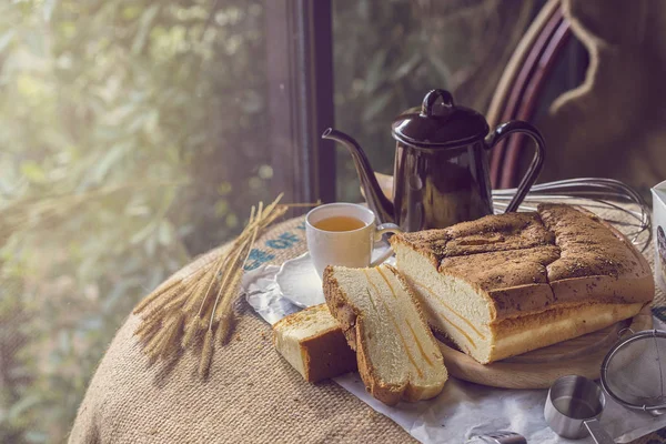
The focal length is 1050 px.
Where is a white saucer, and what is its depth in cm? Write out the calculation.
Location: (308, 280)
Endpoints: (280, 289), (392, 256)
Size in pixels = √((392 - 280)² + (289 - 256)²) = 117 px
Actual size ≈ 11.3 cm
Distance from the camera = focal length × actual size / size in pixels = 1050 × 11.3 / 117 = 101.4 cm
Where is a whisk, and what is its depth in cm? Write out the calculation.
Location: (591, 200)
Endpoints: (493, 190), (649, 213)
Size in pixels = √((649 - 493)² + (213 - 190)²) = 158 px
Actual size ≈ 17.4 cm
Distance from the camera = focal length × actual size / size in pixels = 1050 × 17.4 / 158 = 115.6 cm
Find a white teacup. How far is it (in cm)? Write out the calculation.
Location: (345, 240)
Endpoints: (306, 238), (401, 231)
Size in pixels = √((401 - 306)² + (238 - 231)²) = 95 px
Actual size ≈ 9.0 cm
Distance from the camera = focal length × actual size / size in pixels = 1050 × 9.0 / 95 = 99.5 cm
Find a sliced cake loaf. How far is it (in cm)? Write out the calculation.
Location: (524, 280)
Endpoints: (409, 282), (651, 275)
Size in pixels = √((651 - 409)² + (282 - 275)²) = 242 px
Actual size ≈ 20.8 cm
Distance from the camera = focal length × actual size / size in pixels = 1050 × 20.8 / 242 = 90.2 cm
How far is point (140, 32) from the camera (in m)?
1.34
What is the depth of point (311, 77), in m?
1.38
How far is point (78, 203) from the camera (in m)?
1.34
